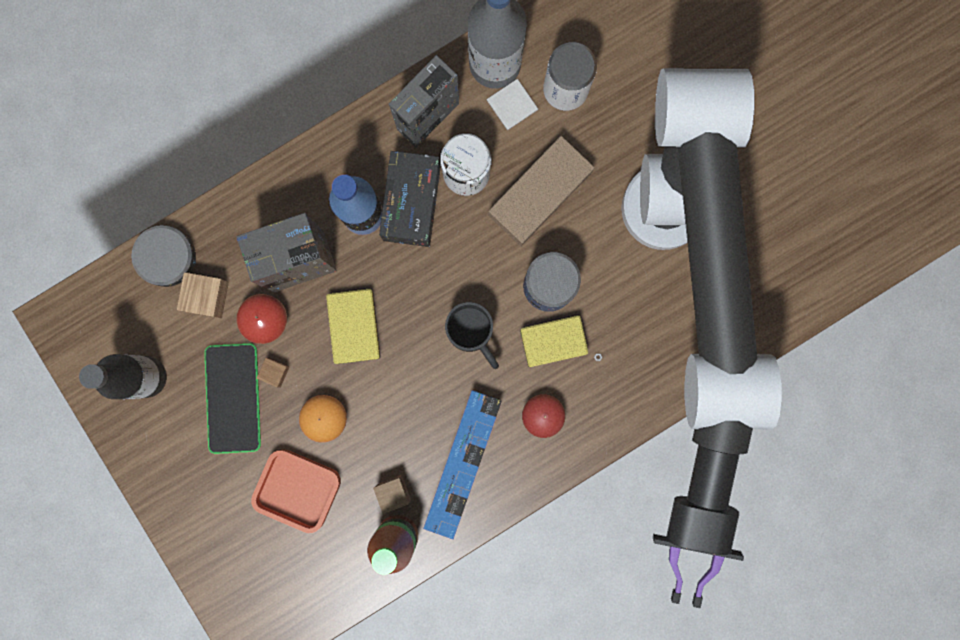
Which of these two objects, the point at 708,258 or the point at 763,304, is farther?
the point at 763,304

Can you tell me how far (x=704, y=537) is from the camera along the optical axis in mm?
1401

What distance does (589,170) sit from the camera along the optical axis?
5.247 ft

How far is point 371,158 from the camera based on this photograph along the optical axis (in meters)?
1.644

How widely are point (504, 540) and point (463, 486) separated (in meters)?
0.701

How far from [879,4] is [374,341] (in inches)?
34.81

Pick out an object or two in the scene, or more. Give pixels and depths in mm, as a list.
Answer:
- bottle (356, 204): 1464 mm

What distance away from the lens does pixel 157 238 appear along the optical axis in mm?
1603

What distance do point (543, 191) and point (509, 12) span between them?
282mm

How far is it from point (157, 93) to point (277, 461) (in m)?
1.012

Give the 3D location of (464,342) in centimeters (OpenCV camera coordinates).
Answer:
(-2.2, 3.2, 162.6)

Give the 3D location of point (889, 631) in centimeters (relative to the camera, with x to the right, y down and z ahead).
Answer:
(80.8, 61.5, 223.7)

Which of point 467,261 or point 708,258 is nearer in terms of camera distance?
point 708,258

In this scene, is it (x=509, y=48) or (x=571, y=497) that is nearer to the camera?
(x=509, y=48)

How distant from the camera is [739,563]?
2244 mm

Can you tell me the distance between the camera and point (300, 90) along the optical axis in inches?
90.30

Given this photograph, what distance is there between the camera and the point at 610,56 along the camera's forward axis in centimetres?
165.3

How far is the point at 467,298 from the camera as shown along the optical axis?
5.360 ft
